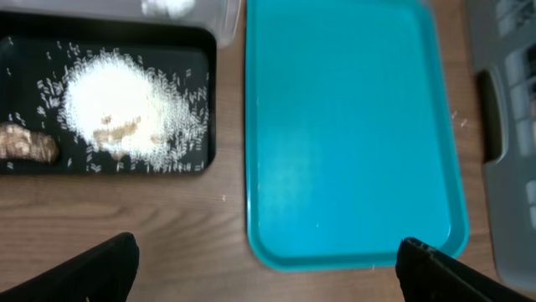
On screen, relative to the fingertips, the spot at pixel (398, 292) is lower.
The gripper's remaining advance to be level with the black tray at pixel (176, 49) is 31cm.
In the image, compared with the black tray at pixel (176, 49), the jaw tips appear lower.
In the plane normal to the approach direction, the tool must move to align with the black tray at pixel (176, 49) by 12cm left and 4cm up.
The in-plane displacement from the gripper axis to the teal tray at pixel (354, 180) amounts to 12cm right and 13cm down.
